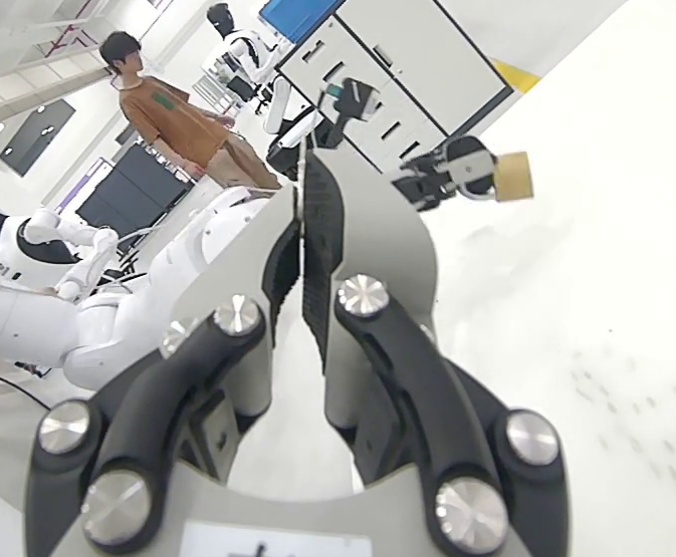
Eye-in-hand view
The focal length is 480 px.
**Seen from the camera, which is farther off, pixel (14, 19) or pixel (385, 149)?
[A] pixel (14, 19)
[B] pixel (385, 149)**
[A] pixel (14, 19)

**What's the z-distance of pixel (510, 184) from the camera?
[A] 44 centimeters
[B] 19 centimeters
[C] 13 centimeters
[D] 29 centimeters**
[A] 44 centimeters

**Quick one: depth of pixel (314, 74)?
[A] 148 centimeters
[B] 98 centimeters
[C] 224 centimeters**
[C] 224 centimeters

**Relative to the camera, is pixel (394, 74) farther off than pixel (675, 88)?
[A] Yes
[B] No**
[A] Yes

